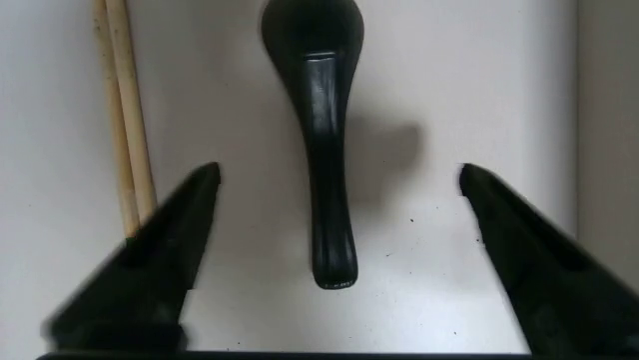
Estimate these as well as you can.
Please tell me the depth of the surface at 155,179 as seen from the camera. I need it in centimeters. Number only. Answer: 17
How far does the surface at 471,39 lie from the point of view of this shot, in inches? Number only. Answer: 6
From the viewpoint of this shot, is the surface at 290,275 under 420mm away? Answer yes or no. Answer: Yes.
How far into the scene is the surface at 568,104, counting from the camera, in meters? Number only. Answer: 0.16
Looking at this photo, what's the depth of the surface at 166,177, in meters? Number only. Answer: 0.17
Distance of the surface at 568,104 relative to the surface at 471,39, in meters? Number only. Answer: 0.06
